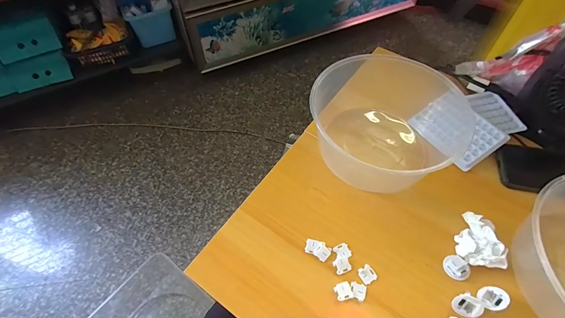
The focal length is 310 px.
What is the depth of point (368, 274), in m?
0.403
